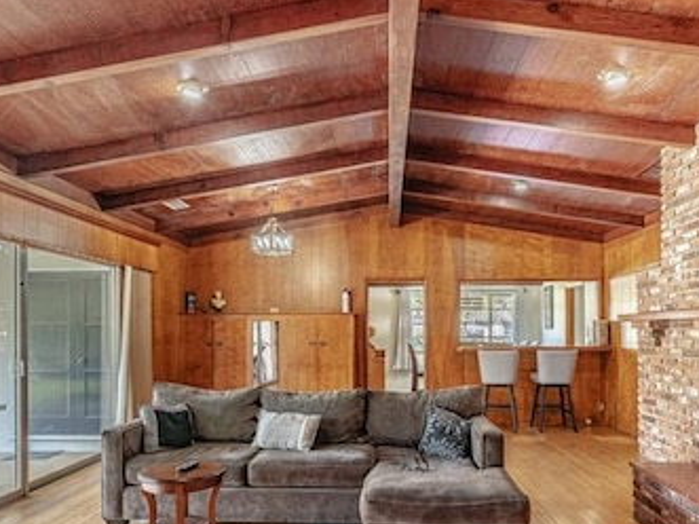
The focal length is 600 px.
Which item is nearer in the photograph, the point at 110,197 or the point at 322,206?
the point at 110,197

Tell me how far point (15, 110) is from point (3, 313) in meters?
1.91

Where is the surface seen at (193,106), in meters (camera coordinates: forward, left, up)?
(4.14, 1.02, 1.00)

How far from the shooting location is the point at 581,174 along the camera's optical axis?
560 centimetres

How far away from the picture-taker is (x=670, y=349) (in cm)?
442

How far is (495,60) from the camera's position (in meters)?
3.62

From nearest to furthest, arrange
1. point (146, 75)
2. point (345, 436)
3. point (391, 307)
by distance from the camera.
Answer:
point (146, 75) < point (345, 436) < point (391, 307)

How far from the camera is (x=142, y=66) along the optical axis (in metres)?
3.13

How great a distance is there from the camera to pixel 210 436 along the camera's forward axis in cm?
446

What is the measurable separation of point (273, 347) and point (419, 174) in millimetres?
2818

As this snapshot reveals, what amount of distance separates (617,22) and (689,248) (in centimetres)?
207

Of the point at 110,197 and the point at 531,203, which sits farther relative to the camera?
the point at 531,203

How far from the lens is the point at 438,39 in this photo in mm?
3489

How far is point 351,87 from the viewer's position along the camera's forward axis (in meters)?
4.19

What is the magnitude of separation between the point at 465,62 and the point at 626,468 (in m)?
3.89

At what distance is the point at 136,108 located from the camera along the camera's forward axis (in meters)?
4.06

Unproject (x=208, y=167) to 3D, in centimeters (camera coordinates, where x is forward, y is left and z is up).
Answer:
(560, 127, 82)

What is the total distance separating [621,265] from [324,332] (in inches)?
148

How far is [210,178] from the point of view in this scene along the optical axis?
5.92 m

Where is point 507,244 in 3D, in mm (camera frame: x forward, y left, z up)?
(7960, -2110, 208)

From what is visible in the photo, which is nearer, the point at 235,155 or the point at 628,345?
the point at 235,155

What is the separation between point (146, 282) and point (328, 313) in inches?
86.8

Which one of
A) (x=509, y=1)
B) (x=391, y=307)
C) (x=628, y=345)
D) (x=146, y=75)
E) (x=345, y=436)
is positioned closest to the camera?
(x=509, y=1)
